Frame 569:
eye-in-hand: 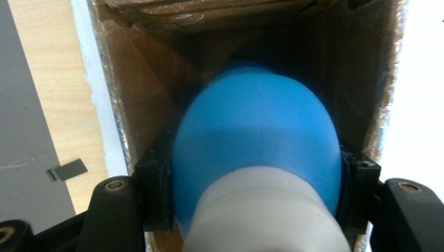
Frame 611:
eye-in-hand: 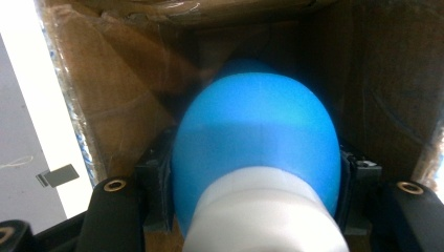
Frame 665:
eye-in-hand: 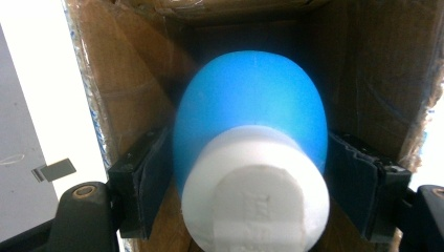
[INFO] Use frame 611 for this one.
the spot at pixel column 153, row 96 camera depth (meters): 0.111
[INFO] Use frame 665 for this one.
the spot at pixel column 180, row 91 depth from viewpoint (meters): 0.151
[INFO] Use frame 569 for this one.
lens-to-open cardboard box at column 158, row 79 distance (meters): 0.126
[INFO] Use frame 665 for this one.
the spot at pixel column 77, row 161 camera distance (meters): 0.290
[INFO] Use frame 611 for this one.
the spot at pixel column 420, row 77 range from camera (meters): 0.063
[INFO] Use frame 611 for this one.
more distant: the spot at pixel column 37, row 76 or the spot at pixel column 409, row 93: spot at pixel column 37, row 76
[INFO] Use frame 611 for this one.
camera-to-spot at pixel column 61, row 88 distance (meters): 0.063
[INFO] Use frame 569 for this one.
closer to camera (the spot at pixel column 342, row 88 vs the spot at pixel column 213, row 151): spot at pixel column 213, row 151
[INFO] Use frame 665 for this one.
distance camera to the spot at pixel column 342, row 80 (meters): 0.111
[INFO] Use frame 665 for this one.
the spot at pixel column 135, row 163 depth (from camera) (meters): 0.066
